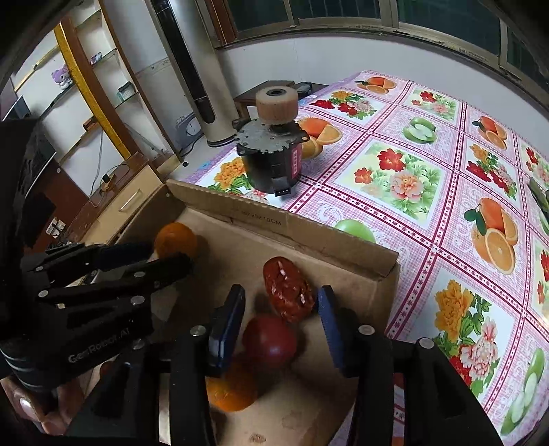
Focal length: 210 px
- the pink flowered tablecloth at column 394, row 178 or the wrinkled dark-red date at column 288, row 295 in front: wrinkled dark-red date
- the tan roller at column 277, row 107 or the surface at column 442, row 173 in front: tan roller at column 277, row 107
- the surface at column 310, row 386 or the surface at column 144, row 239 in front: surface at column 310, row 386
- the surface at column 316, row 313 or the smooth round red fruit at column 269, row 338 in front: smooth round red fruit at column 269, row 338
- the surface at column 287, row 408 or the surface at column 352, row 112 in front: surface at column 287, row 408
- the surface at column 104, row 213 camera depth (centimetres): 116.9
